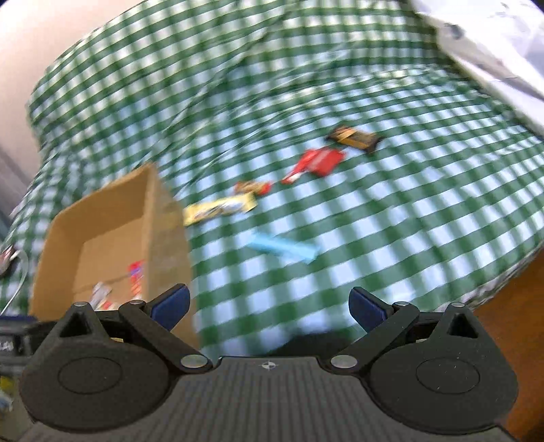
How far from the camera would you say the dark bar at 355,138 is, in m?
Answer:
0.460
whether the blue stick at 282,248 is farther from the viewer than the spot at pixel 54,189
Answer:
no
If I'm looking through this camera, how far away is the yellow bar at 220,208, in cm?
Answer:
43.5
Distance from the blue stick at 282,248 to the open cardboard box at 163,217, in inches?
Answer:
7.3
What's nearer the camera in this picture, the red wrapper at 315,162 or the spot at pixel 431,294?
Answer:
spot at pixel 431,294
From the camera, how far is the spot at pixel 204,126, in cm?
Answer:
61.2
